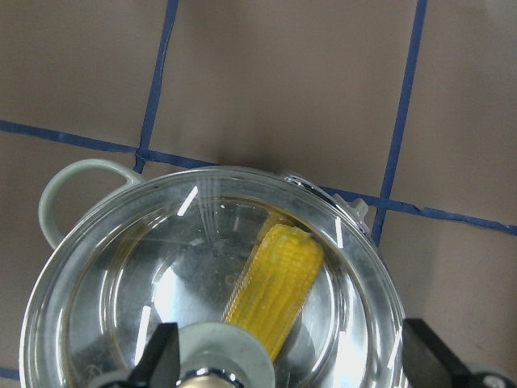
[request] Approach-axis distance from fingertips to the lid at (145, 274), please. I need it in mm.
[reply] 160 mm.
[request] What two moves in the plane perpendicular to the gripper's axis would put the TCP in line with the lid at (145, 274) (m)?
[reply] 0.112 m to the left; 0.027 m down.
